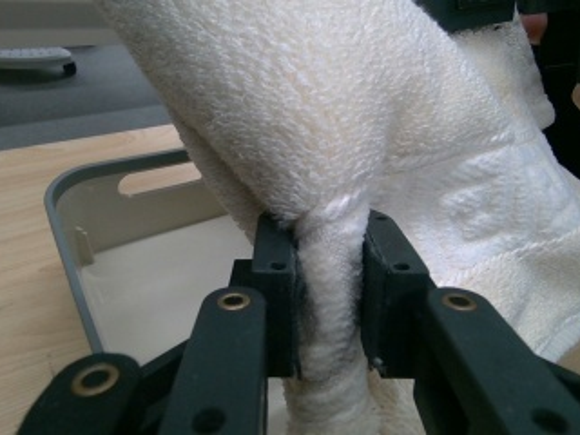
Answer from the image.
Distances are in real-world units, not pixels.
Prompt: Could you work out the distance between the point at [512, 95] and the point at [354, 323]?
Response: The actual distance between the point at [512, 95] and the point at [354, 323] is close to 118 mm.

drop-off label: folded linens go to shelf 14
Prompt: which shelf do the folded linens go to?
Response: shelf 14

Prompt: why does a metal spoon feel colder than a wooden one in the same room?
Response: metal conducts heat away from your hand faster than wood does.

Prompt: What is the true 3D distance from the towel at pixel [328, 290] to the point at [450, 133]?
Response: The distance separating the towel at pixel [328, 290] and the point at [450, 133] is roughly 58 mm.

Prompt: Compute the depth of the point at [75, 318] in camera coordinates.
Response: From where the picture was taken, the point at [75, 318] is about 297 mm away.

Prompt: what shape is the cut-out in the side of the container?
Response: it's a long slot with rounded ends.

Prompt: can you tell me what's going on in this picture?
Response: a gripper is pinching a fluffy towel that hangs down between its dark jaws. behind it, a shallow container with a grey rim sits on a light wooden surface.

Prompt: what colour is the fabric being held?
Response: it's white, with a slightly creamy tint.

